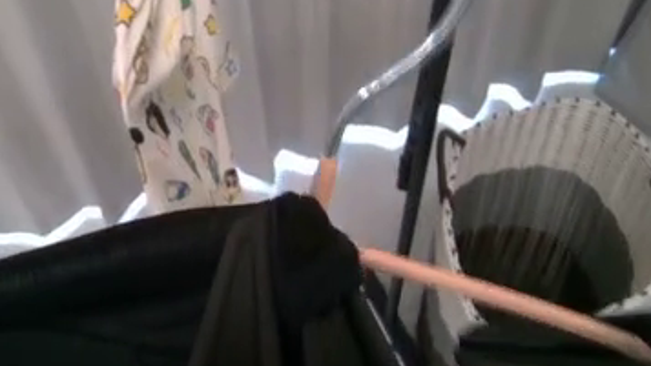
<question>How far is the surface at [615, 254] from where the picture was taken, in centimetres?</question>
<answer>110.6 cm.</answer>
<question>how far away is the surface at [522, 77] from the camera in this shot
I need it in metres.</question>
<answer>1.818 m.</answer>
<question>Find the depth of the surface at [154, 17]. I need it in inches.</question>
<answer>21.6 in.</answer>
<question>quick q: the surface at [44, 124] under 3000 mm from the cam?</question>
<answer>Yes.</answer>
